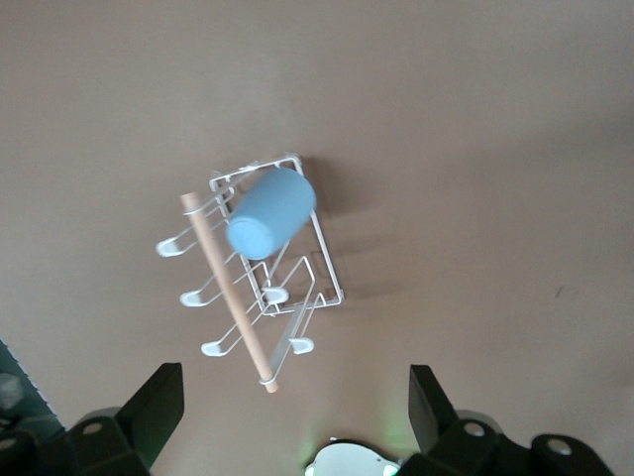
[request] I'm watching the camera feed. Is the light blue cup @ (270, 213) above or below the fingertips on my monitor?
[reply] Above
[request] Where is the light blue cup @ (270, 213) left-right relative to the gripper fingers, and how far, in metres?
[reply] Left by 0.041 metres
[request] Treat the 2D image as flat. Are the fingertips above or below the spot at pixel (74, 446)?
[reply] Above
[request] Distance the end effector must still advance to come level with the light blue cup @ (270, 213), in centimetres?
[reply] 23.7 centimetres
